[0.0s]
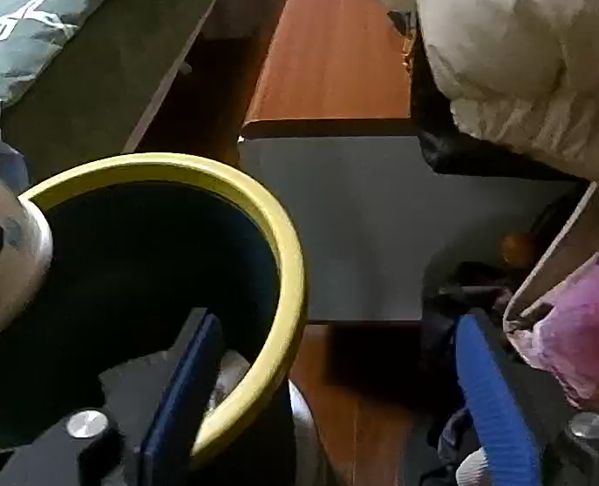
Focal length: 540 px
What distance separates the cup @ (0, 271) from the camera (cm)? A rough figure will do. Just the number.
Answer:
20
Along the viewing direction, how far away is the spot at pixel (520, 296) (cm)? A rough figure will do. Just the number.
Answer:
27
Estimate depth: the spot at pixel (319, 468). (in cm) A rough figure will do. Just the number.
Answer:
47
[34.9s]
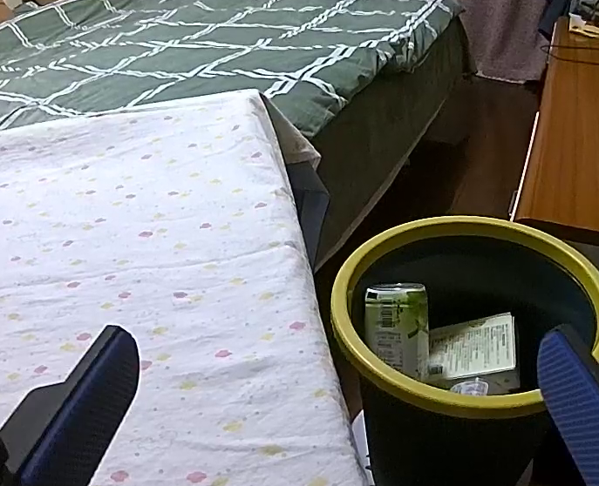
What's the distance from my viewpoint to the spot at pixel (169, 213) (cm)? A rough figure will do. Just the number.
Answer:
45
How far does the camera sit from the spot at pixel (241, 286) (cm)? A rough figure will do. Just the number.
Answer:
37
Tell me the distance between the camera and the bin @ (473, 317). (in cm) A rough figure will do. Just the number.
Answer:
52
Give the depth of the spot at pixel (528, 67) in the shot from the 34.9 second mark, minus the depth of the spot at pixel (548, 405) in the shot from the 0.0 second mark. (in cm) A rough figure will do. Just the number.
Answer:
261
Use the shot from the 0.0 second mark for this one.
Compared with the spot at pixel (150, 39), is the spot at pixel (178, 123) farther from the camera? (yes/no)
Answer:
Yes
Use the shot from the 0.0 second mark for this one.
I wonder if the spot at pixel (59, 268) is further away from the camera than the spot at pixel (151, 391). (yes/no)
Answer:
Yes
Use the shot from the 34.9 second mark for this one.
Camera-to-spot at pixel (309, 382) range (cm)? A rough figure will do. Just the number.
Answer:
30
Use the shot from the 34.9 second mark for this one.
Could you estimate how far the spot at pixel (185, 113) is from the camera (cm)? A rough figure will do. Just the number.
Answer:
59
